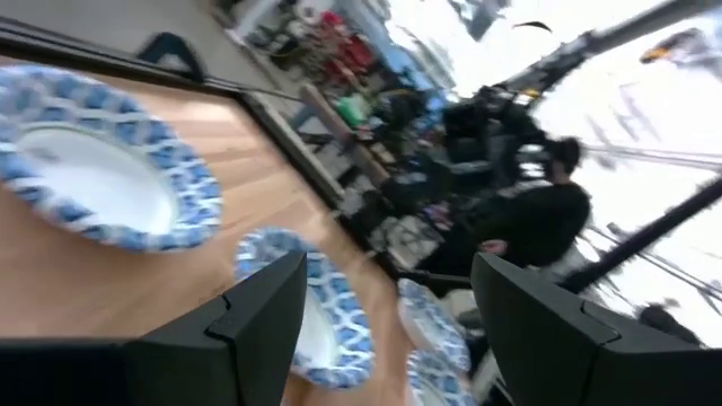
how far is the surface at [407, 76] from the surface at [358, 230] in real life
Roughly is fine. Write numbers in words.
Two hundred ninety-one centimetres
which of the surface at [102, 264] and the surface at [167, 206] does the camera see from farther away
The surface at [167, 206]
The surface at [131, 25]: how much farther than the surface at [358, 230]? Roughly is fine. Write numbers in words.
One hundred ninety-eight centimetres
